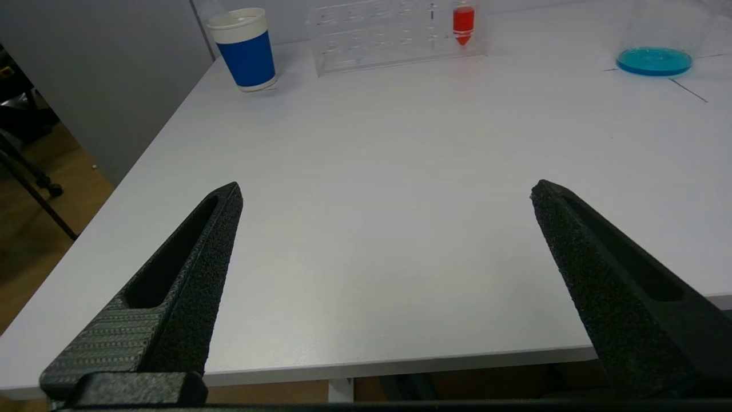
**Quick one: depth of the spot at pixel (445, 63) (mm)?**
517

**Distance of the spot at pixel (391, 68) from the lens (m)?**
0.529

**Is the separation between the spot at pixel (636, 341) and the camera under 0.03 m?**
No

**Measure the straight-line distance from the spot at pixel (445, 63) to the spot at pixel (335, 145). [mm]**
231

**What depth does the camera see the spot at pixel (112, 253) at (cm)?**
32.1

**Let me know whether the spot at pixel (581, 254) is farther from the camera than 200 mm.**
No

